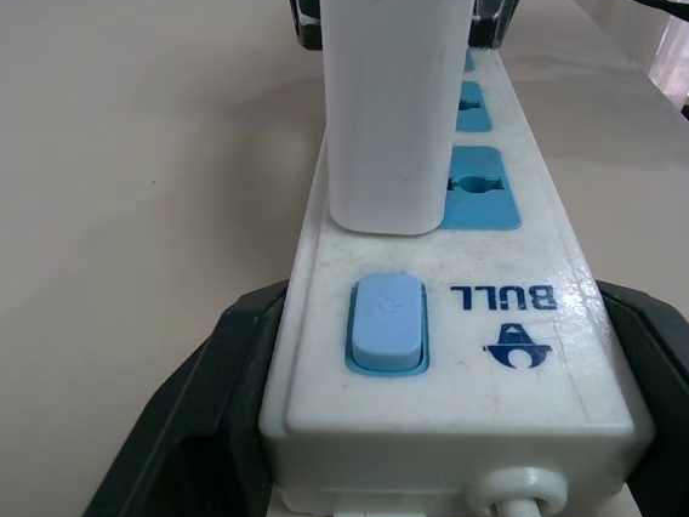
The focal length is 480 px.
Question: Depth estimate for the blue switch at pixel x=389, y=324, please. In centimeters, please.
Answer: 7.5 centimeters

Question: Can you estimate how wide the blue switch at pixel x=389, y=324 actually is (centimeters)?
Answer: 1.2 centimeters

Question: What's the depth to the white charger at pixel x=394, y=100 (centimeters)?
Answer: 7.6 centimeters

